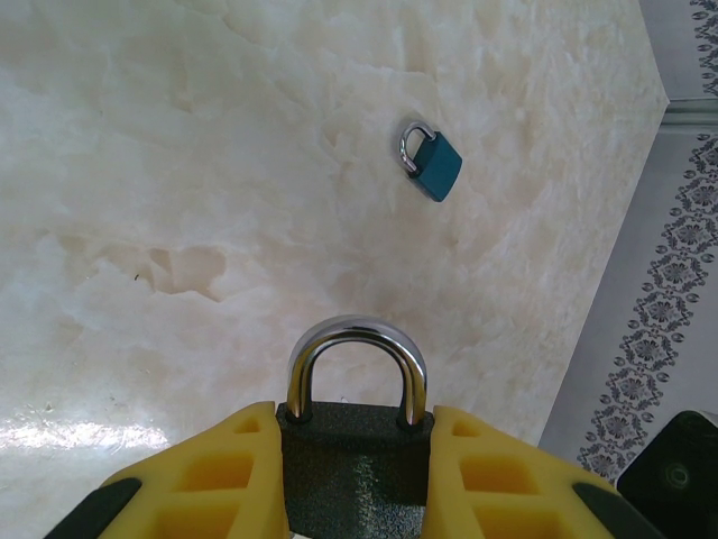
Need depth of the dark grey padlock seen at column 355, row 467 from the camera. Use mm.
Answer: Roughly 81 mm.
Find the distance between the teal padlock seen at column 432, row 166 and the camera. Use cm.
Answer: Roughly 30.1 cm.
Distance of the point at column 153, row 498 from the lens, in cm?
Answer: Roughly 5.9 cm.
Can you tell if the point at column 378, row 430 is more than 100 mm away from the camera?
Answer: No.
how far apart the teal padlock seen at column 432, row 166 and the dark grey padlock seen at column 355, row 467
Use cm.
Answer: Roughly 25.1 cm.
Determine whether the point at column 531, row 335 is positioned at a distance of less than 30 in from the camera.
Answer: Yes.
